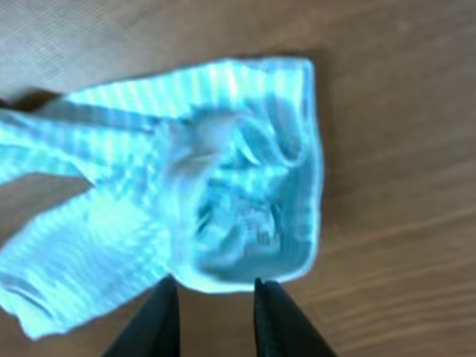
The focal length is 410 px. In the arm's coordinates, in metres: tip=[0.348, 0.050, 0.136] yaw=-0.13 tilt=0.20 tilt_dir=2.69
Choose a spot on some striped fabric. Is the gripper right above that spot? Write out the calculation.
Striped fabric: at (112, 135)
Where the gripper would land: (275, 122)
Gap right in the image ≈ -0.091 m
Gap up in the image ≈ -0.012 m
Image right, in the arm's axes = (cos(yaw), sin(yaw)) = (cos(-0.13), sin(-0.13)) = (0.992, -0.130)
Image up, in the arm's axes = (-sin(yaw), cos(yaw)) = (0.130, 0.992)
Move = gap right × image right + gap up × image up = -0.091 × (0.992, -0.130) + (-0.012) × (0.130, 0.992) = (-0.092, 0.000) m
Target = tip + move = (0.348, 0.050) + (-0.092, 0.000) = (0.256, 0.050) m
Length of the move = √((-0.092)² + 0.000²) = 0.092 m
Lined up (within 0.02 m)? 0.092 ≥ 0.02, so no
